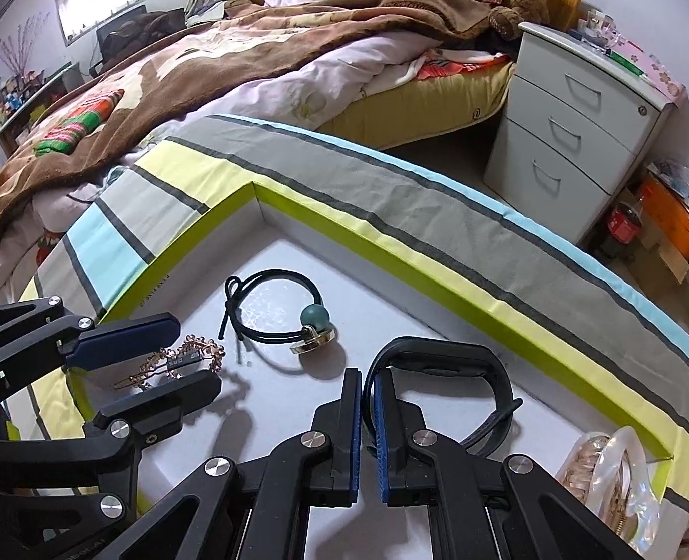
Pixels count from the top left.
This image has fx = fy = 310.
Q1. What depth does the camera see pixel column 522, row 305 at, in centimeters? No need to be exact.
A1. 15 centimeters

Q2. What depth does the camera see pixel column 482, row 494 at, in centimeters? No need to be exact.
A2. 6 centimeters

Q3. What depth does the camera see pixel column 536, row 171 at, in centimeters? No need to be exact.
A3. 72 centimeters

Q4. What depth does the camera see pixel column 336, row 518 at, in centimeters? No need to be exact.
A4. 10 centimeters

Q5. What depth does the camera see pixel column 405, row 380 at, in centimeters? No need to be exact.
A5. 13 centimeters

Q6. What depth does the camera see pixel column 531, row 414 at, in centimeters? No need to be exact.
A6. 12 centimeters

